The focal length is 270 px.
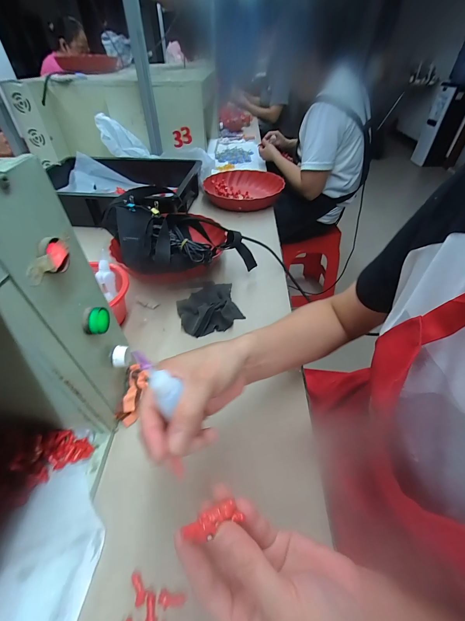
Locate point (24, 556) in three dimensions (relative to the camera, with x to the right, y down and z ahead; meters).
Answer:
(-0.187, 0.221, 0.240)

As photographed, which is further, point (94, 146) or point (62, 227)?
point (94, 146)

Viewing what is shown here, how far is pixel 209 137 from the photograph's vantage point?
1.286 meters

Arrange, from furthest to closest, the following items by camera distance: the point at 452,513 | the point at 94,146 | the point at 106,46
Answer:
the point at 106,46
the point at 94,146
the point at 452,513

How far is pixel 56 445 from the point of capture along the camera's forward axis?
295 mm

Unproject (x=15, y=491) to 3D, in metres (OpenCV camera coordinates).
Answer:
(-0.220, 0.183, 0.271)

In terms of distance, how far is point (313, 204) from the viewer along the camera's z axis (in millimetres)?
979

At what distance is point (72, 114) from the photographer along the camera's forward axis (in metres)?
0.878

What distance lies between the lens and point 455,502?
0.616ft

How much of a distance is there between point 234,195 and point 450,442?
2.362ft

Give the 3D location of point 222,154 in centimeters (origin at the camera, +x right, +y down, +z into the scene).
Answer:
(-4.3, -67.0, 115.3)

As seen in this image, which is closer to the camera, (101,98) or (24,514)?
(24,514)

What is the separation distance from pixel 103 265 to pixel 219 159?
0.876 meters

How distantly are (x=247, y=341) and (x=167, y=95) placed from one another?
83.2 cm

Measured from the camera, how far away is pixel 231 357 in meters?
0.239

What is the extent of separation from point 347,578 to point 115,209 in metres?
0.629

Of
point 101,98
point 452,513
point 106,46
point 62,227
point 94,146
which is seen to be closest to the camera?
point 452,513

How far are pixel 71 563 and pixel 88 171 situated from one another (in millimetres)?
974

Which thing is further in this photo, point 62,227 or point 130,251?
point 130,251

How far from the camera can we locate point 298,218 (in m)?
1.012

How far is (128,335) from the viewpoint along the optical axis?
0.442 meters

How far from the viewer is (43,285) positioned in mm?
212
